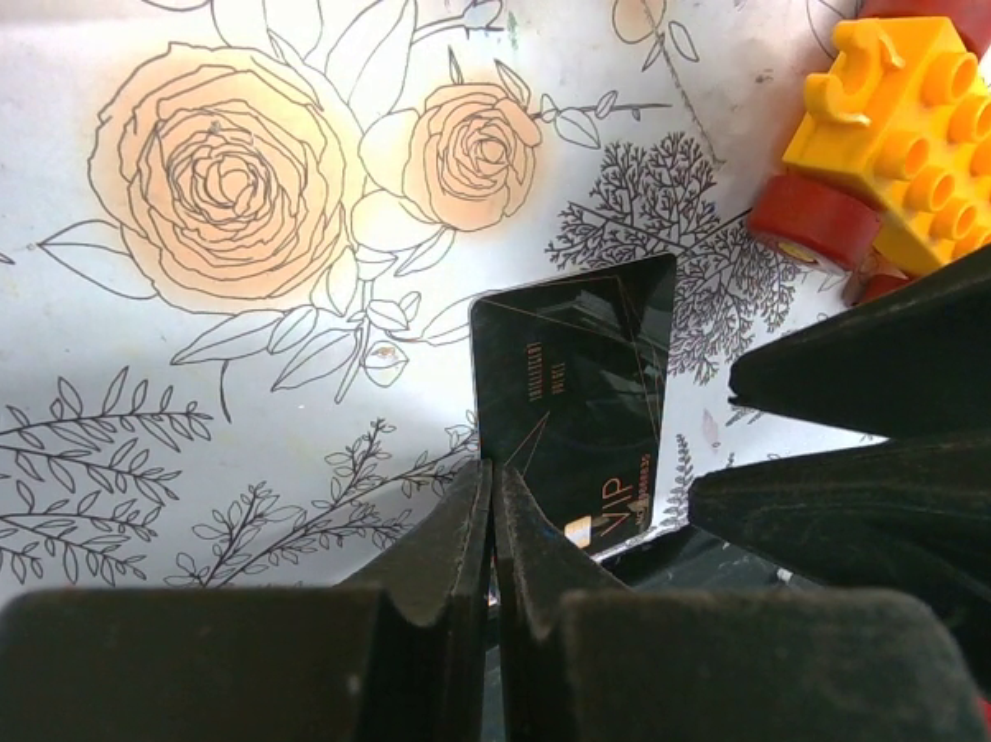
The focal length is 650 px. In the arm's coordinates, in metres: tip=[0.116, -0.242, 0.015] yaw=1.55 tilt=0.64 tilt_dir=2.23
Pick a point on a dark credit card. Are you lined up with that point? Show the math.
Dark credit card: pixel (570, 352)
Going straight down, the gripper lands at: (484, 472)
Error right in the image ≈ 0.021 m
Error up in the image ≈ 0.026 m
Image right, in the arm's axes = (cos(yaw), sin(yaw)) = (cos(1.55), sin(1.55)) = (0.021, 1.000)
Image up, in the arm's axes = (-sin(yaw), cos(yaw)) = (-1.000, 0.021)
Move = error right × image right + error up × image up = 0.021 × (0.021, 1.000) + 0.026 × (-1.000, 0.021) = (-0.026, 0.022) m
New position = tip + move = (0.116, -0.242) + (-0.026, 0.022) = (0.090, -0.220) m
Distance to move = √((-0.026)² + 0.022²) = 0.034 m
Lined up (within 0.02 m)? 0.034 ≥ 0.02, so no
